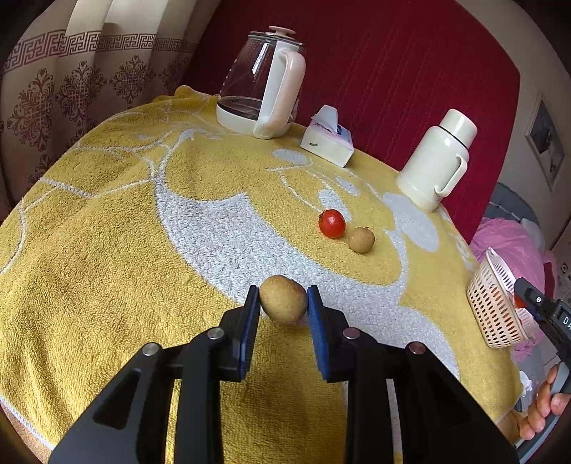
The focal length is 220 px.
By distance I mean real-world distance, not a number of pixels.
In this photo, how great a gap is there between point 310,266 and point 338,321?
0.314 ft

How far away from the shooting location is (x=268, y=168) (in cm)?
26.7

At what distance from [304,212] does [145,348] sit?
202 millimetres

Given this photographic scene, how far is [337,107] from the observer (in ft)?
2.543

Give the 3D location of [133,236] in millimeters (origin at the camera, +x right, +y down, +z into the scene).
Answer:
(-113, 0, 138)

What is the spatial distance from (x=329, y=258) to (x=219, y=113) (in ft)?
1.025

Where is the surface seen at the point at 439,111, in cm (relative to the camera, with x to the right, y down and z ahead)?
(74.6, -59.0, 72.4)

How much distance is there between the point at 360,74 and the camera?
694 mm

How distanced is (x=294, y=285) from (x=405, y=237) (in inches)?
9.65

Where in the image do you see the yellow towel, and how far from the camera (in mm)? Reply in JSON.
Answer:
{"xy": [107, 250], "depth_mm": 120}

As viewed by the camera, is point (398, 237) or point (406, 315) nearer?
point (406, 315)

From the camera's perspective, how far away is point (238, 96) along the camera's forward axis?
308 mm

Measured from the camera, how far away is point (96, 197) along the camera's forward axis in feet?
0.470

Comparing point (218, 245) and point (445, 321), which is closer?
point (218, 245)

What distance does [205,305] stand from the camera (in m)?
0.127

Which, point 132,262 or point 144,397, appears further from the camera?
point 132,262

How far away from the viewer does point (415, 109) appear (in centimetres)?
73.9

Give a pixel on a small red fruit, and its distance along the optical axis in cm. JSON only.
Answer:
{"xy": [331, 224], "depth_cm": 21.1}

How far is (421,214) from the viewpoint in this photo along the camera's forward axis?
1.221 feet

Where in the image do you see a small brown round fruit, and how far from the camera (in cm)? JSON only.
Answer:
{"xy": [362, 240], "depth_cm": 21.0}
